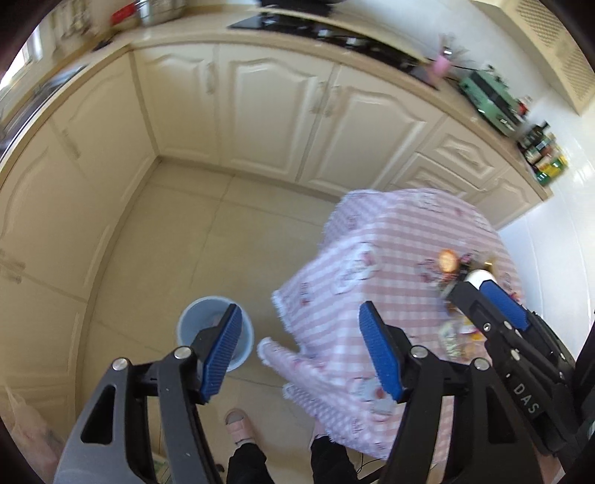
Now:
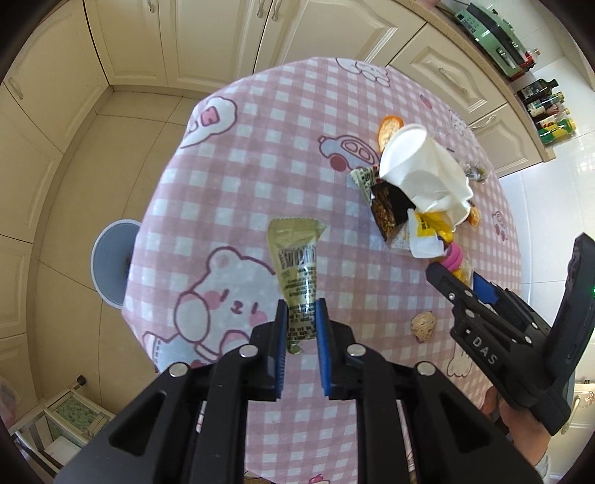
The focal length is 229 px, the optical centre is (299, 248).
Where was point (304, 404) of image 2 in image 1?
hidden
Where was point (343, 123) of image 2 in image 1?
[425, 251]
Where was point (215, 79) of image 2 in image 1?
[268, 163]
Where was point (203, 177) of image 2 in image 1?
[376, 297]
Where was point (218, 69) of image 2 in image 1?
[271, 155]
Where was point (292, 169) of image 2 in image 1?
[410, 287]
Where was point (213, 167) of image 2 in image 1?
[379, 291]
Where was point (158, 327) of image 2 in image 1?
[364, 373]
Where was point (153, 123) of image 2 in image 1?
[209, 200]
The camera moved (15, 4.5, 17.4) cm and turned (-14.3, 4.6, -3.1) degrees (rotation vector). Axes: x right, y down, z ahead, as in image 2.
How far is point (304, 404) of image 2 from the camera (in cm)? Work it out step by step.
Match in image 1: hidden, so can't triangulate
Depth by eye ≈ 14.6 cm
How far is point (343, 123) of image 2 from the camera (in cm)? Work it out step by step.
Match in image 1: (425, 251)
Lens distortion: too large to triangulate
Depth by eye ≈ 19.1 cm
